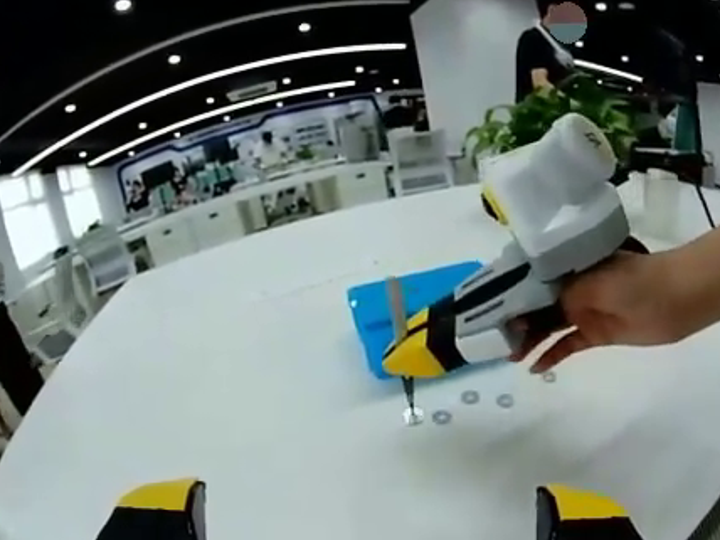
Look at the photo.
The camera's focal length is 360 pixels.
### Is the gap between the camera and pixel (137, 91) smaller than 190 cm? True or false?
false

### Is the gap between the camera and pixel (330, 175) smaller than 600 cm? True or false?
true

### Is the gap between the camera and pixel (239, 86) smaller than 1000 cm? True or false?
true

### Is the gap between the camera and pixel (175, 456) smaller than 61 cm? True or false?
true

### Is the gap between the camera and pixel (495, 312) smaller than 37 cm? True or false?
true

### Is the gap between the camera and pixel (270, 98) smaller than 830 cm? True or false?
true

